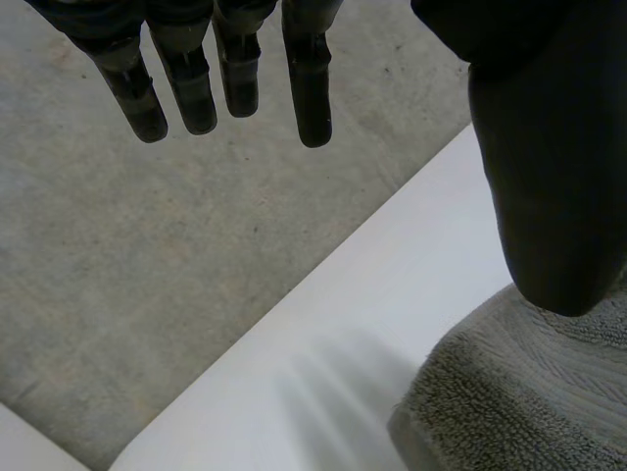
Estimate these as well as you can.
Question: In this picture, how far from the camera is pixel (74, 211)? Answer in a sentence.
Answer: That's 18in.

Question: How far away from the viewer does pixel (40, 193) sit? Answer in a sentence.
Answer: It's about 18in away.

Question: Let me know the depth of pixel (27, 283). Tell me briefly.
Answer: Depth: 18in.

